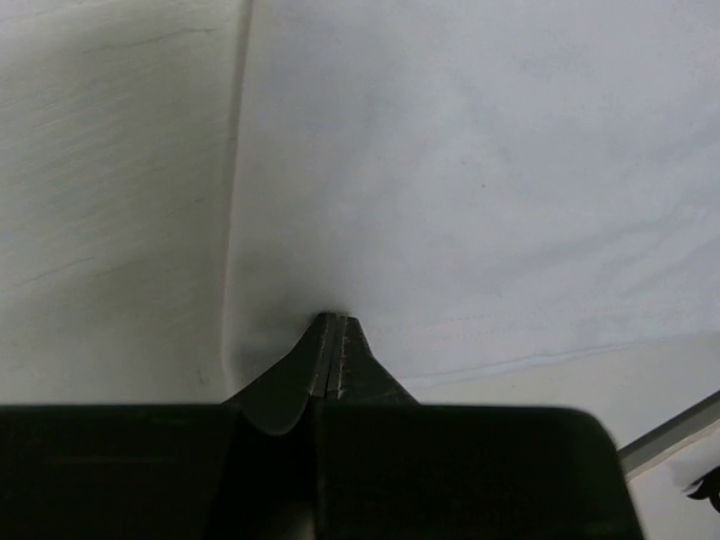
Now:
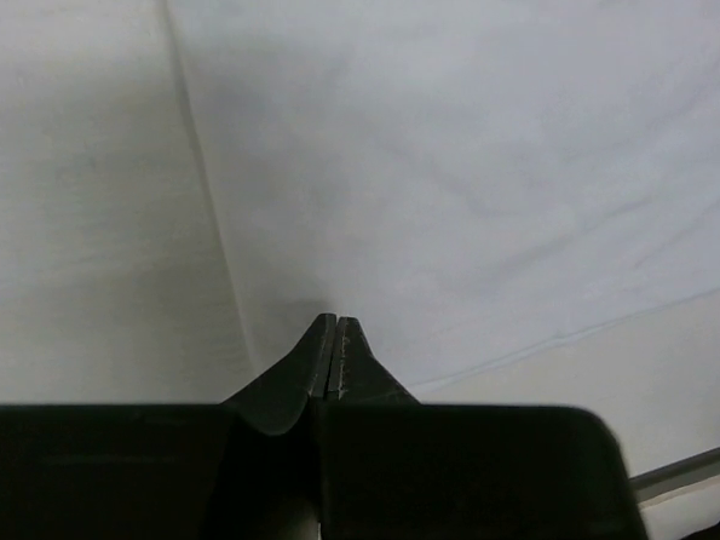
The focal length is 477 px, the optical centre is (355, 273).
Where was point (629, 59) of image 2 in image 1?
[435, 46]
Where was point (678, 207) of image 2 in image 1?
[578, 187]
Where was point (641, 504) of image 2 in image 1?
[645, 464]
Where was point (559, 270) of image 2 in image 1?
[445, 300]
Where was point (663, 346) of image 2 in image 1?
[616, 325]
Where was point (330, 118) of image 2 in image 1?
[38, 251]
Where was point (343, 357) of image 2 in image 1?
on the gripper
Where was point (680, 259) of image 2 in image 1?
[603, 238]
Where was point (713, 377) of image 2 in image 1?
[690, 331]
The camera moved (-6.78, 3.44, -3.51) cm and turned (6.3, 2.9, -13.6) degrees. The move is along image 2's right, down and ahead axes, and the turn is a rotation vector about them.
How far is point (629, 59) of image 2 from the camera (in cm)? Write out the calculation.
Same point in image 1: (435, 46)
Lens distortion: small
Corrected for the turn = (435, 46) rotated by (-6.3, -2.9, 13.6) degrees = (450, 129)
Parallax in x = 450 - 629 = -179 px
Pixels from centre = 450 - 355 = 95 px
Depth = (focal length * move right - pixels from centre * move ahead) / parallax = (477 * (-6.78) - 95 * (-3.51)) / (-179) = (-3234.06 - (-333.45)) / (-179) = -2900.61 / (-179) = 16.2 cm
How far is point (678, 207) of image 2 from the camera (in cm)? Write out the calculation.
Same point in image 1: (578, 187)
Lens distortion: small
Corrected for the turn = (578, 187) rotated by (-6.3, -2.9, 13.6) degrees = (555, 291)
Parallax in x = 555 - 678 = -123 px
Pixels from centre = 555 - 355 = 200 px
Depth = (focal length * move right - pixels from centre * move ahead) / parallax = (477 * (-6.78) - 200 * (-3.51)) / (-123) = (-3234.06 - (-702)) / (-123) = -2532.06 / (-123) = 20.6 cm
